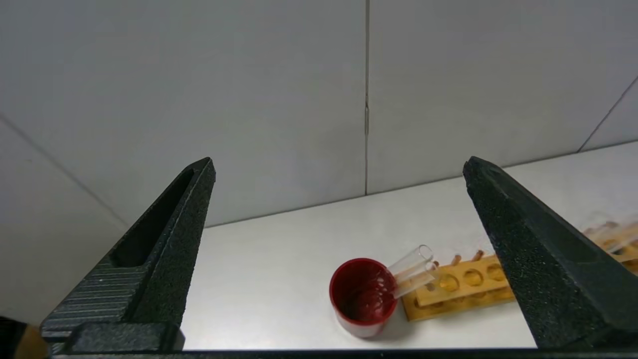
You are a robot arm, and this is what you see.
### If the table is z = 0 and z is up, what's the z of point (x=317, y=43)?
~29.8 centimeters

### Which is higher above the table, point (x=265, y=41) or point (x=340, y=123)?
Point (x=265, y=41)

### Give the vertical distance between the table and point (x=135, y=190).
~13.2 centimeters

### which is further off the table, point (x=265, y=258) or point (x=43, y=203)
Point (x=43, y=203)

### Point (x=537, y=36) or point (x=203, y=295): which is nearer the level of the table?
Point (x=203, y=295)

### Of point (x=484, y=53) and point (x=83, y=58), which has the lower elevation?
Point (x=484, y=53)

